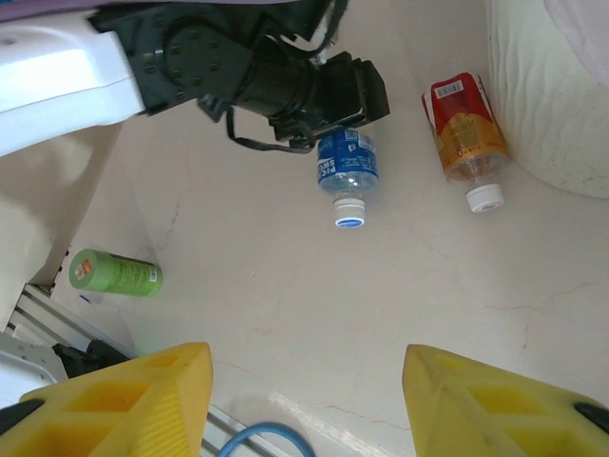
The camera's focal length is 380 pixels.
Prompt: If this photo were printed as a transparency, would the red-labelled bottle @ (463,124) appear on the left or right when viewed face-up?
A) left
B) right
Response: B) right

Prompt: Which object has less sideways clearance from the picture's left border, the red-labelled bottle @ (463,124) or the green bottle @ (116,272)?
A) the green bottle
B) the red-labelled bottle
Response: A) the green bottle

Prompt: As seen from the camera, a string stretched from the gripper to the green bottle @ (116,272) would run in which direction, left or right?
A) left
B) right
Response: A) left

